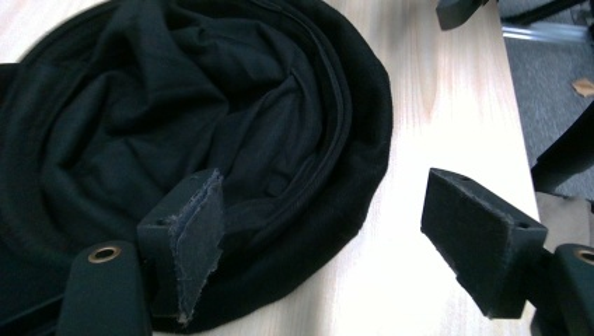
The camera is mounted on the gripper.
Q: Depth of the point at 499,276 from the viewer? Report lengths in cm.
A: 7.0 centimeters
Q: Any idea how far the point at 0,227 is from the point at 499,276? Report lengths in cm.
A: 20.6 centimeters
Q: Depth reading at the point at 202,123? Report lengths in cm.
A: 19.2 centimeters
Q: What is the depth value of the point at 161,125? Report lengths in cm.
A: 19.1 centimeters
Q: Guess how far the point at 236,137 is from the lens. Report lengths in cm.
A: 17.0 centimeters
Q: Using depth, how far is the point at 236,137 from the point at 222,95? Report lengths in cm.
A: 3.7 centimeters
